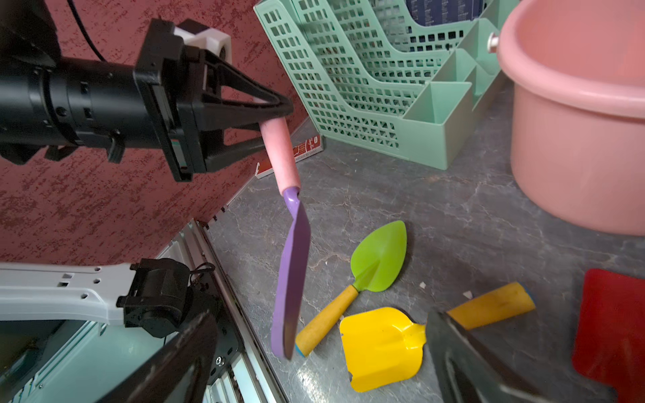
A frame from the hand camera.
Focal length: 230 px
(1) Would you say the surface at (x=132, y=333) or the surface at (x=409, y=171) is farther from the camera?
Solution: The surface at (x=132, y=333).
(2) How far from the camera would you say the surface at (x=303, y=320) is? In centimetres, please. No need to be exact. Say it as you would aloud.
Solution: Thirty-three centimetres.
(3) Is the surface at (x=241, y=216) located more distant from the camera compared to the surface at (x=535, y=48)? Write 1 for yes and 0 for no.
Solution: 1
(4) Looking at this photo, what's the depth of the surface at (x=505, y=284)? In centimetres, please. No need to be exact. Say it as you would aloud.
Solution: Twenty-five centimetres.
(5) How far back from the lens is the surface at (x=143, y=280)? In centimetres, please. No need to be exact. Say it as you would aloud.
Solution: Thirty centimetres.
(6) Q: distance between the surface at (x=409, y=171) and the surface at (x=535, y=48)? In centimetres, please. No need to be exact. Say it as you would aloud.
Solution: Twenty-one centimetres.
